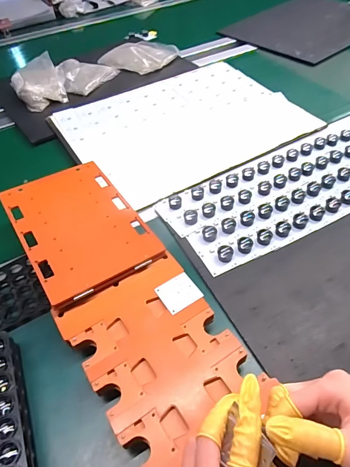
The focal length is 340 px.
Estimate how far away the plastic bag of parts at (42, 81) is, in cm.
84.1
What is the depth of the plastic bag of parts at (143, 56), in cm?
94.6
